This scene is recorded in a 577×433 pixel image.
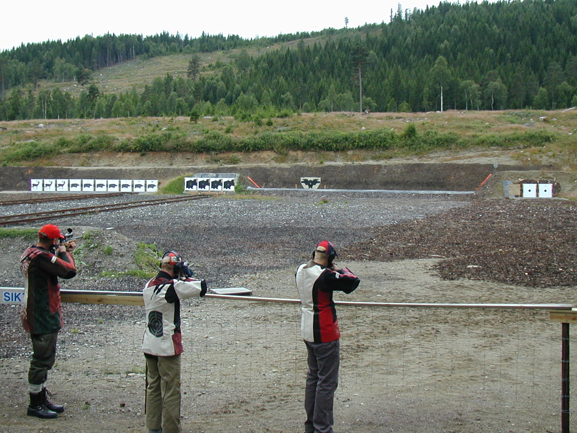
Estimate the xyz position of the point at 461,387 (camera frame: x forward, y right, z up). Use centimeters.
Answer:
(672, 204, -201)

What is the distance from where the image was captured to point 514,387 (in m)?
6.70

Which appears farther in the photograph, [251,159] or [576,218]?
[251,159]

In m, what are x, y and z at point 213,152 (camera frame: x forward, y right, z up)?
(67.34, -8.79, 7.42)

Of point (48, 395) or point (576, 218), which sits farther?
point (576, 218)

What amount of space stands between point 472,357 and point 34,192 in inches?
1960

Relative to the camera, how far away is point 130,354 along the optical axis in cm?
815

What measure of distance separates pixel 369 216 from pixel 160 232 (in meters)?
11.0

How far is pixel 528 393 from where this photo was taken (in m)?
6.49

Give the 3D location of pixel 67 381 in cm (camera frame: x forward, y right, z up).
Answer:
(697, -269, -200)

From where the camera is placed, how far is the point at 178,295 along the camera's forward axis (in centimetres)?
519

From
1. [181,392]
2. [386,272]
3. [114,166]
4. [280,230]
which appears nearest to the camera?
[181,392]

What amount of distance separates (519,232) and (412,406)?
56.8ft

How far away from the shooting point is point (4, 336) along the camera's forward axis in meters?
8.97

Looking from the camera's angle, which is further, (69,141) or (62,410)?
(69,141)

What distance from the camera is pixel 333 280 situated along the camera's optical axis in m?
5.14

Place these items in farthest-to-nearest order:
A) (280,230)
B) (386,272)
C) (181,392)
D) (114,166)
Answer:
(114,166)
(280,230)
(386,272)
(181,392)

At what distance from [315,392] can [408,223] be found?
830 inches

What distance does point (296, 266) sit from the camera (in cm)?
1612

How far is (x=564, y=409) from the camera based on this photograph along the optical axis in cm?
532

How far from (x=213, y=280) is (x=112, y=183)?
4287 centimetres

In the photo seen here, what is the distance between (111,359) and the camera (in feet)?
26.0

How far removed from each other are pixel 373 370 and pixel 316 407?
2.45 metres
